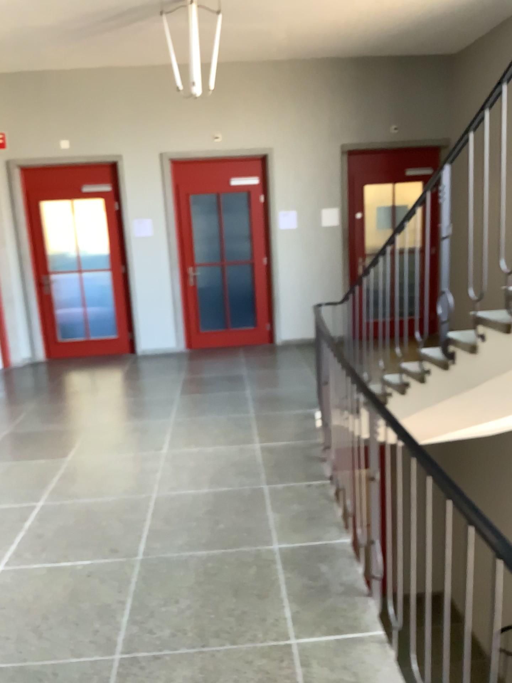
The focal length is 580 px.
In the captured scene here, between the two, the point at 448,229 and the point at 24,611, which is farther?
the point at 448,229

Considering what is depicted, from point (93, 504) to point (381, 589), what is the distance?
6.01 feet

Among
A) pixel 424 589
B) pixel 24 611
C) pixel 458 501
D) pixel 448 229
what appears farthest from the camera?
pixel 448 229

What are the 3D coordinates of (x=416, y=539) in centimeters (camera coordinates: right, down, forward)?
(51, 65, 183)

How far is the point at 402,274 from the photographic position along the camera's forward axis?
3.60 m

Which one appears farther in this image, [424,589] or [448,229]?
[448,229]

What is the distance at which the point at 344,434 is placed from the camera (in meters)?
2.94

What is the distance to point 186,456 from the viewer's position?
4047mm

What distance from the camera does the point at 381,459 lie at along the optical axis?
7.32 feet

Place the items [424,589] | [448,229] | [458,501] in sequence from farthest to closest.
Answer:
[448,229]
[424,589]
[458,501]

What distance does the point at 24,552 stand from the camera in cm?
296

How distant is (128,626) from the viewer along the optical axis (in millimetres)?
2385

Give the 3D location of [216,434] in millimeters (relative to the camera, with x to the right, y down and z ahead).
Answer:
(-298, 773, 4414)

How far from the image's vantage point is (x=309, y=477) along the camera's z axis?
365 cm

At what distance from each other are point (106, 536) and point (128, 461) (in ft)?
3.16

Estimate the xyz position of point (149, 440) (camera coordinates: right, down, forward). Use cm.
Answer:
(-80, 81, 438)

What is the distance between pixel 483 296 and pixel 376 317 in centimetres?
130

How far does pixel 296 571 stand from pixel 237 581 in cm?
28

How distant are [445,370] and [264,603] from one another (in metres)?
1.64

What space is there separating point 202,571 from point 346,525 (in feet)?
2.55

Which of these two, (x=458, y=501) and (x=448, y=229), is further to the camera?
(x=448, y=229)

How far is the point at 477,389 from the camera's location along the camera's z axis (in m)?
3.05

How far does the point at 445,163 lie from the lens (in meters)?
3.01
